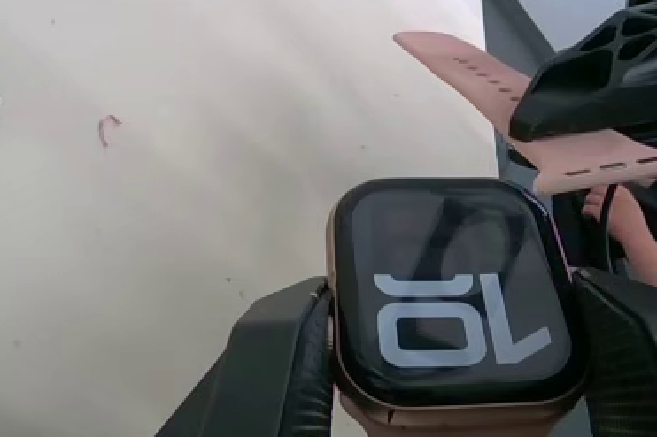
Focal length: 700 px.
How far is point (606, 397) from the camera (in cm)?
8.7
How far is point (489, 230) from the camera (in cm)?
10.7
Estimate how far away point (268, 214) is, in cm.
21.8
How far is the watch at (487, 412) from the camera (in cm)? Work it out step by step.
Real size ≈ 2.8 cm
Edge pixels: (359, 421), (570, 407)
Size in the image = √((570 − 359)² + (421 − 407)²) = 211 px
Depth = focal length × real size ÷ size in the image = 700 × 2.8 ÷ 211 = 9.3 cm
